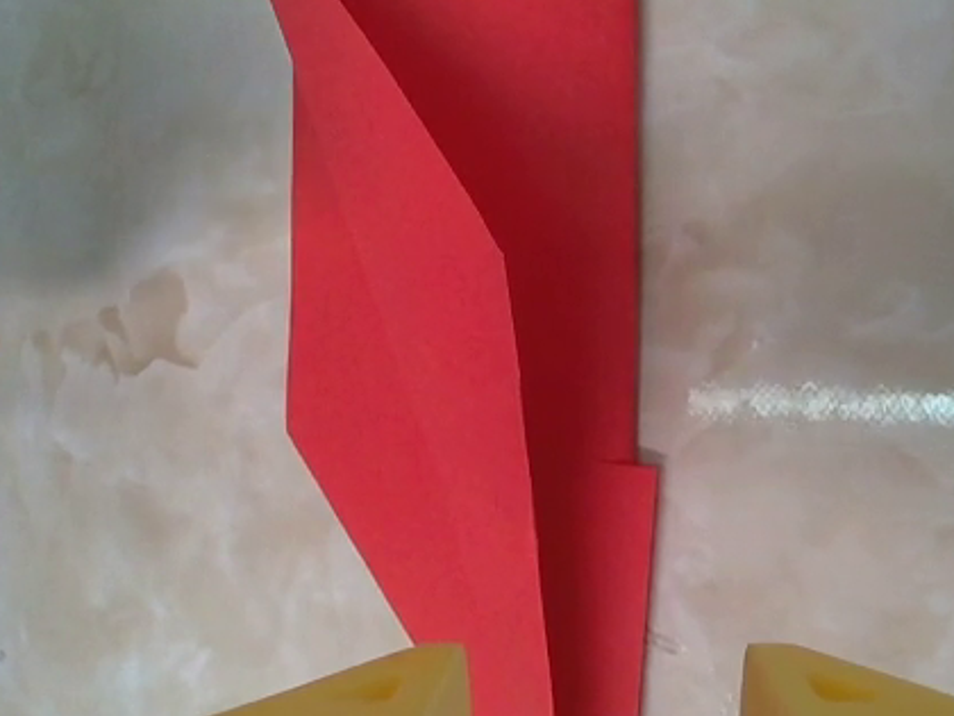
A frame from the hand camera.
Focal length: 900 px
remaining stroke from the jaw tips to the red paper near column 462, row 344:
8 cm.
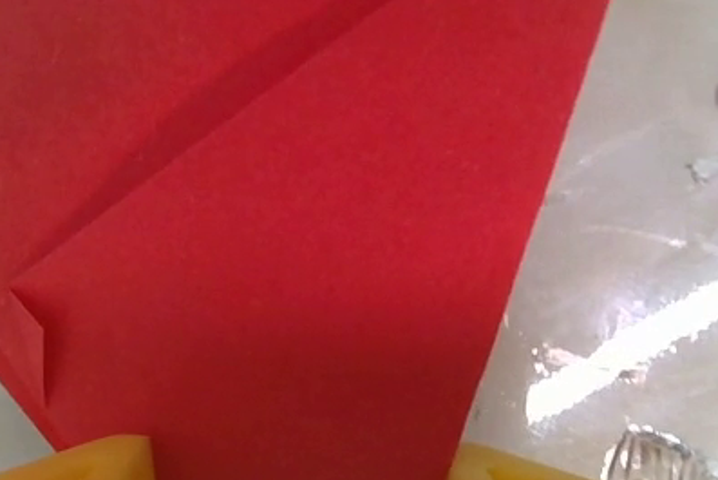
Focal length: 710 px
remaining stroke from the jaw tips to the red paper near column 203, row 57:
2 cm.
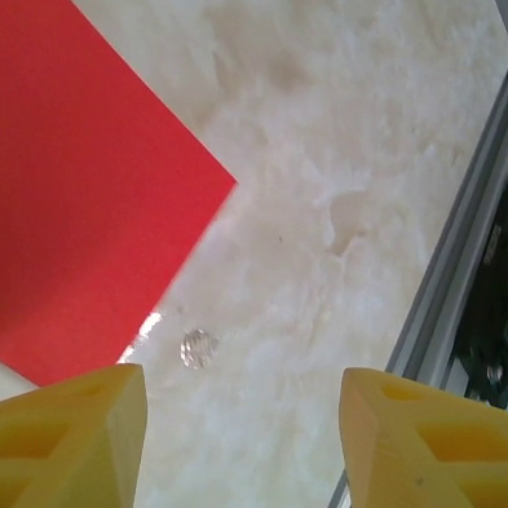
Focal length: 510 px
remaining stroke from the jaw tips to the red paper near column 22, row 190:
7 cm.
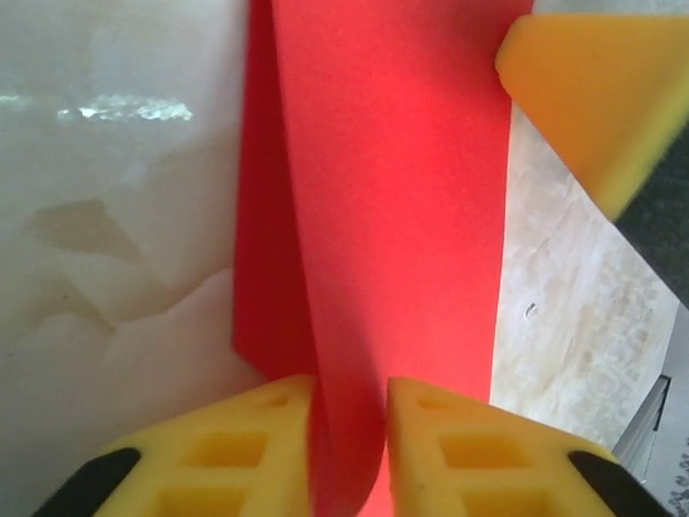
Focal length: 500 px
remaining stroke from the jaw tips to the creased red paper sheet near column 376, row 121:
3 cm.
